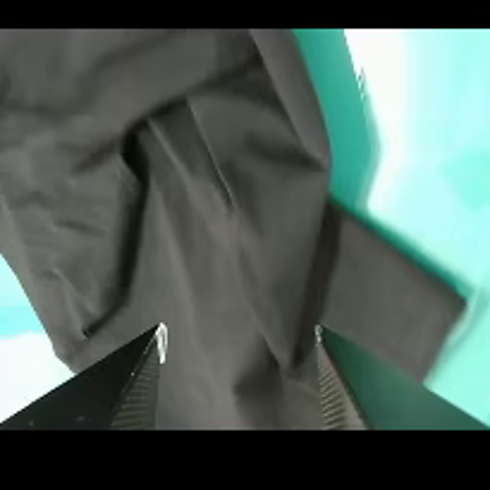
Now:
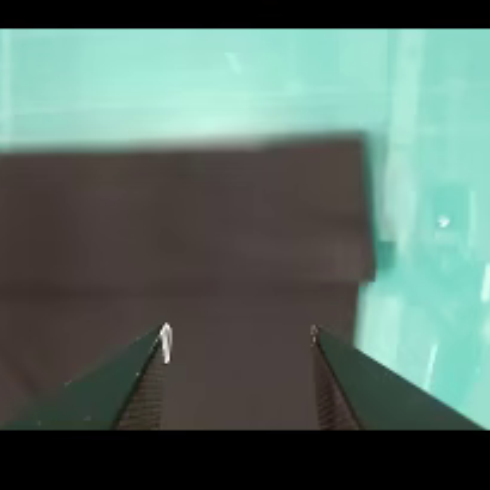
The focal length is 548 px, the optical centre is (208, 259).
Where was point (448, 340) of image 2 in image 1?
out of view
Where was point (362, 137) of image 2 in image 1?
out of view
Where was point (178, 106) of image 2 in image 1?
out of view
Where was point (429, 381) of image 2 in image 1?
out of view
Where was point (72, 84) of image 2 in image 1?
out of view
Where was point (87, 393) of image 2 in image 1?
on the gripper
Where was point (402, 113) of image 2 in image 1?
out of view
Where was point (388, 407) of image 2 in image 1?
on the gripper
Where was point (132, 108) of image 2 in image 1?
out of view
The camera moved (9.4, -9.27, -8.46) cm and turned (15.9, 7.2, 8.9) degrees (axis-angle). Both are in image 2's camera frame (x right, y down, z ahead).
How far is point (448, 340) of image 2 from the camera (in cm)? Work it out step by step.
Same point in image 1: out of view, so can't triangulate
Depth ≈ 34.4 cm
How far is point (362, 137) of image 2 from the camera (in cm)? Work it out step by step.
Same point in image 1: out of view, so can't triangulate
Depth ≈ 34.7 cm
